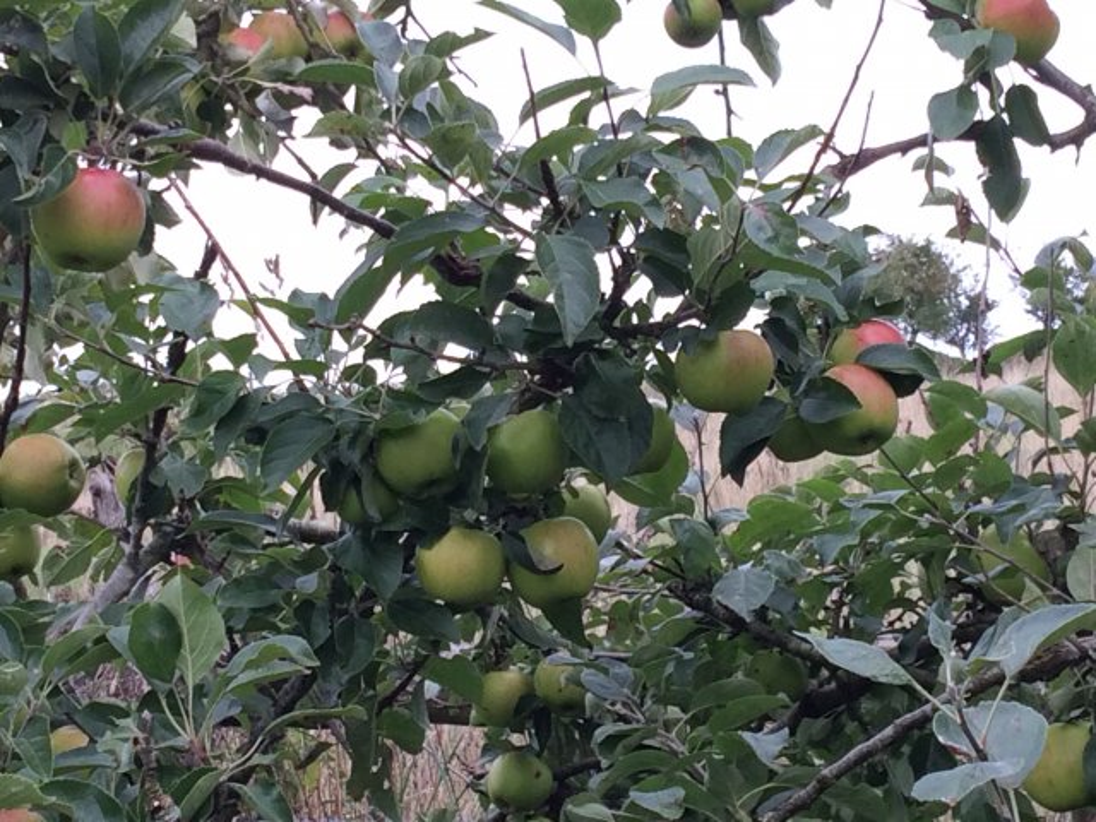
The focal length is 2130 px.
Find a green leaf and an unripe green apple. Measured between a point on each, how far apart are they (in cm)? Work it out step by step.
Green leaf: at (860, 660), depth: about 117.9 cm
Unripe green apple: at (91, 221), depth: about 137.3 cm
Offset in the image plane: about 53.6 cm
Depth offset = 137.3 - 117.9 = 19.4 cm
Distance = sqrt(offset in the image plane^2 + depth offset^2) = sqrt(53.6^2 + 19.4^2) = 57.0 cm
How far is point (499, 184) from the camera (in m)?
1.383
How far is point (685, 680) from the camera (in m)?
1.721
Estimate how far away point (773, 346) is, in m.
1.444
